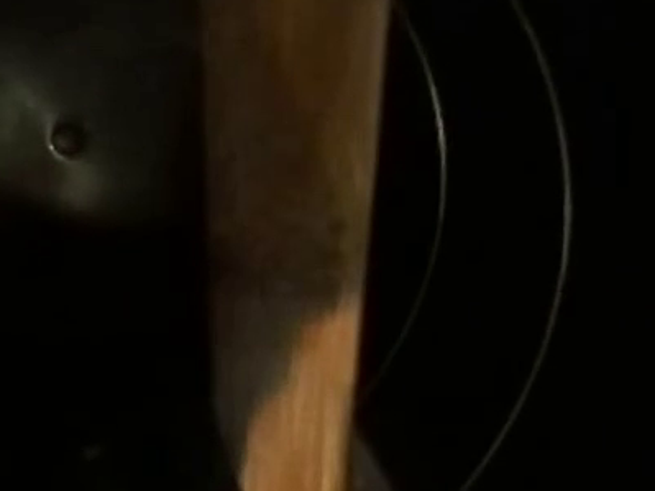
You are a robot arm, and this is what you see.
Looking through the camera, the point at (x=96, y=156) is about 43.3cm away.
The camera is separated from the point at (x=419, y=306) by 38.3cm.
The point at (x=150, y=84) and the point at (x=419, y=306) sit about 12.9cm from each other.
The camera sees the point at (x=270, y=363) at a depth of 15.1cm.
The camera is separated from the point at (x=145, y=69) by 43.2cm.
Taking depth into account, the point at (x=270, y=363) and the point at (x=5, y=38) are 29.6cm apart.
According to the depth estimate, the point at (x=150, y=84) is 43.3cm from the camera.
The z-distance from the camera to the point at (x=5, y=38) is 41.4cm.
